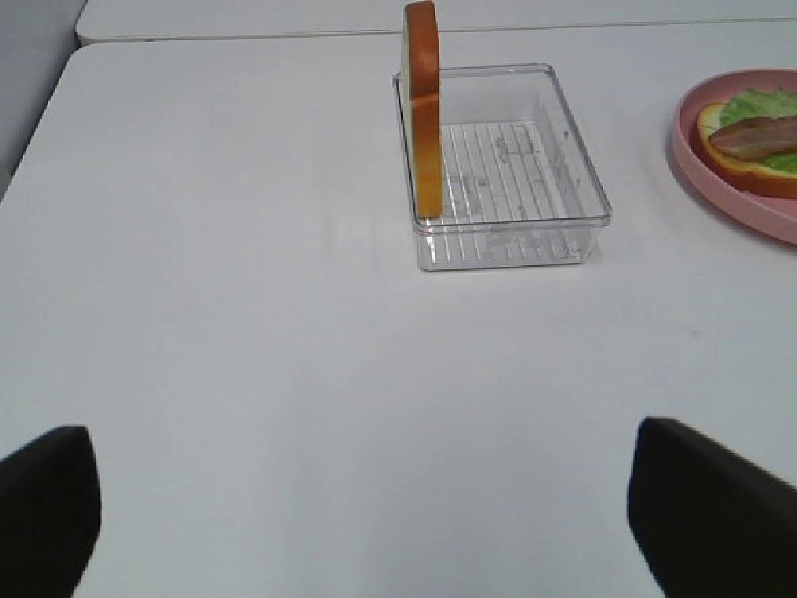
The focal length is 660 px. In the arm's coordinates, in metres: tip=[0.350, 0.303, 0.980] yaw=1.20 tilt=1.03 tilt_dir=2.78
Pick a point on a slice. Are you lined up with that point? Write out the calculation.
Slice: pixel (423, 109)
Where the gripper would land if it went straight down: below the image
Offset right in the image ~ 0.042 m
Offset up in the image ~ 0.321 m
Image right, in the arm's axes = (cos(yaw), sin(yaw)) = (cos(1.20), sin(1.20)) = (0.362, 0.932)
Image up, in the arm's axes = (-sin(yaw), cos(yaw)) = (-0.932, 0.362)
Move = offset right * image right + offset up * image up = 0.042 * (0.362, 0.932) + 0.321 * (-0.932, 0.362) = (-0.284, 0.155) m
New position = tip + move = (0.350, 0.303) + (-0.284, 0.155) = (0.066, 0.458) m
Distance to move = sqrt((-0.284)**2 + 0.155**2) = 0.324 m
Lined up (within 0.02 m)? 0.324 >= 0.02, so no
